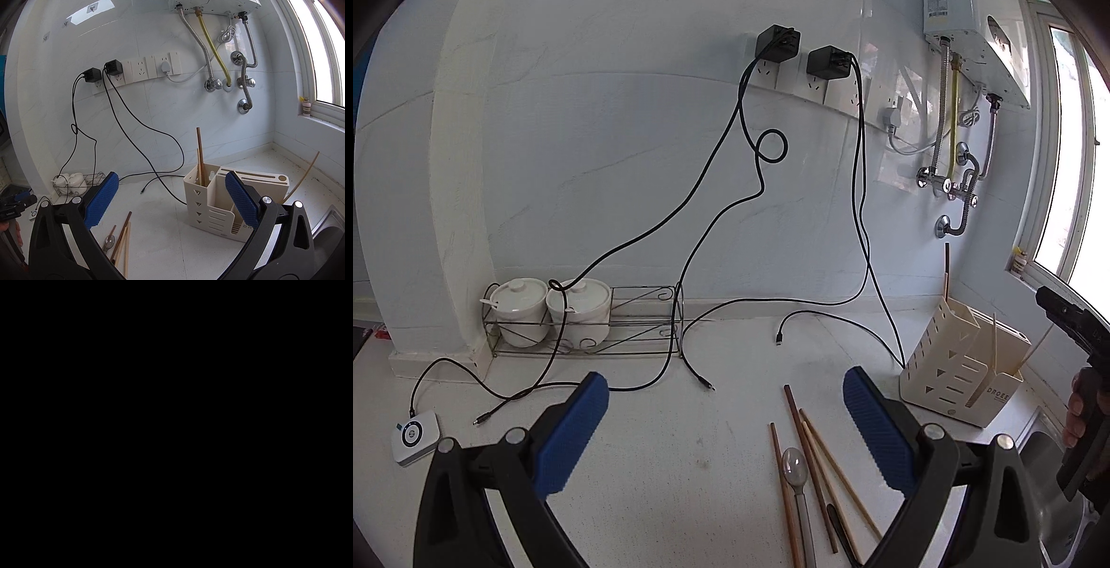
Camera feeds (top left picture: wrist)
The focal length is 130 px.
Input: please estimate depth for the spot at x=223, y=75
Tell me briefly.
Output: The spot at x=223, y=75 lies at roughly 442 mm from the camera.
Input: please estimate depth for the spot at x=235, y=55
Tell me briefly.
Output: The spot at x=235, y=55 lies at roughly 409 mm from the camera.
Input: please estimate depth for the spot at x=181, y=33
Tell me briefly.
Output: The spot at x=181, y=33 lies at roughly 383 mm from the camera.
